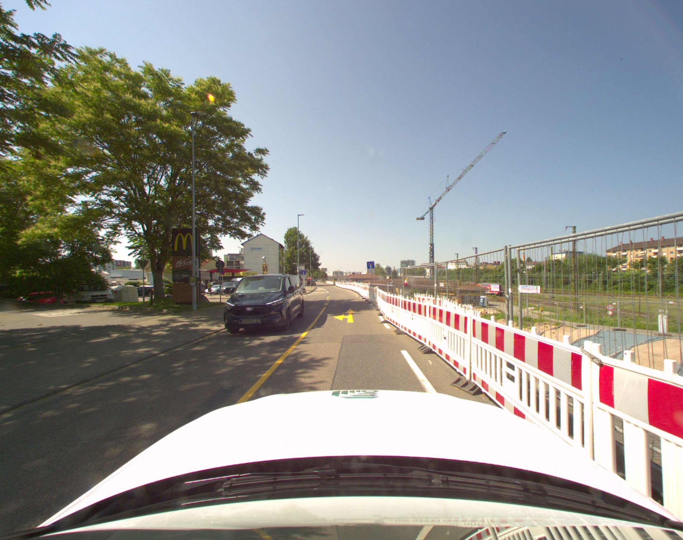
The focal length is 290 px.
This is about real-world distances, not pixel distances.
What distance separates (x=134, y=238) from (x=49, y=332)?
37.0ft

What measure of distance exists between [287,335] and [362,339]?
248 cm

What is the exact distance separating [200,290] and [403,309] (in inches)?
517

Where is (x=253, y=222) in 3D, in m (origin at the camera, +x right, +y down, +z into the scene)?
(-5.99, -3.21, 20.15)

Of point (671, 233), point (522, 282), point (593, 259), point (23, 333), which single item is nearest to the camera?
point (671, 233)

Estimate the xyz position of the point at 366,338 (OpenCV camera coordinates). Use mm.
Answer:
(699, 1827, 7595)

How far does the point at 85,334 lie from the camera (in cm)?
895

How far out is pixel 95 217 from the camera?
15.0 m

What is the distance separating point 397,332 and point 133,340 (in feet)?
24.2

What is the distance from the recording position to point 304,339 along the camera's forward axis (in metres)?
7.81

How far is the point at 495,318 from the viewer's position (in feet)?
103

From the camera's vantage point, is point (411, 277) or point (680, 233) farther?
point (411, 277)

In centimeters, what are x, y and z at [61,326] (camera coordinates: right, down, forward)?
(-993, 200, 1051)

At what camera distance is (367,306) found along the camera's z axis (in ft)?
54.8

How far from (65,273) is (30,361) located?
18576 millimetres

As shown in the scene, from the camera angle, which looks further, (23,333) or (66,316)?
(66,316)

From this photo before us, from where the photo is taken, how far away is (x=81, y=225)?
47.1 feet

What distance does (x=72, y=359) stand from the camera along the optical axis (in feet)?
20.2

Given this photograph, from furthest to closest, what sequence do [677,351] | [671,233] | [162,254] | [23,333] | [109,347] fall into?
[162,254]
[677,351]
[23,333]
[109,347]
[671,233]

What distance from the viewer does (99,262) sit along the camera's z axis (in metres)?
21.7

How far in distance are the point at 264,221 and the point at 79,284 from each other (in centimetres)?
1372

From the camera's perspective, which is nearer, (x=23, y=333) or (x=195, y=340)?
(x=195, y=340)

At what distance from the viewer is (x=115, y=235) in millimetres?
16075
